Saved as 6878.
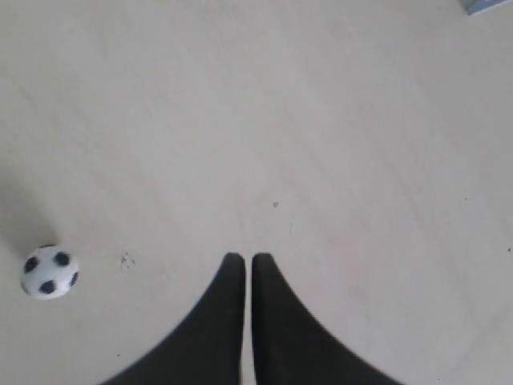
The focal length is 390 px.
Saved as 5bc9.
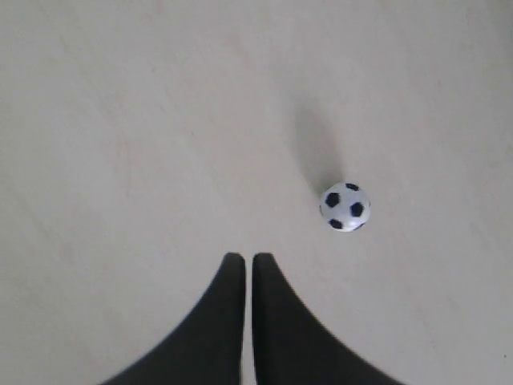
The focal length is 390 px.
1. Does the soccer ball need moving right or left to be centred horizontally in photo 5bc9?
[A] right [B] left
[B] left
